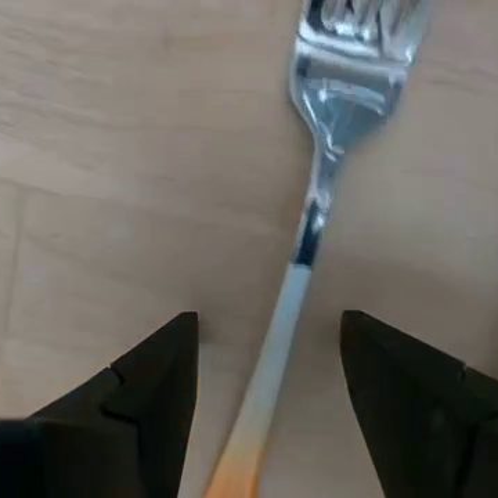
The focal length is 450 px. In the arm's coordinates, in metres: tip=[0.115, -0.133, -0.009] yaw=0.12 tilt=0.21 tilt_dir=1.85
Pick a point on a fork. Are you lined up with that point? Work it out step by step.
Fork: at (313, 228)
Going straight down, the gripper lands at: (266, 323)
Gap right in the picture ~ 0.011 m
Gap up in the picture ~ 0.024 m
Picture right, in the arm's axes = (cos(yaw), sin(yaw)) = (cos(0.12), sin(0.12)) = (0.993, 0.120)
Picture up, in the arm's axes = (-sin(yaw), cos(yaw)) = (-0.120, 0.993)
Move = gap right * picture right + gap up * picture up = 0.011 * (0.993, 0.120) + 0.024 * (-0.120, 0.993) = (0.008, 0.025) m
New position = tip + move = (0.115, -0.133) + (0.008, 0.025) = (0.123, -0.108) m
Length of the move = sqrt(0.008**2 + 0.025**2) = 0.026 m
Lined up (within 0.02 m)? 0.026 >= 0.02, so no
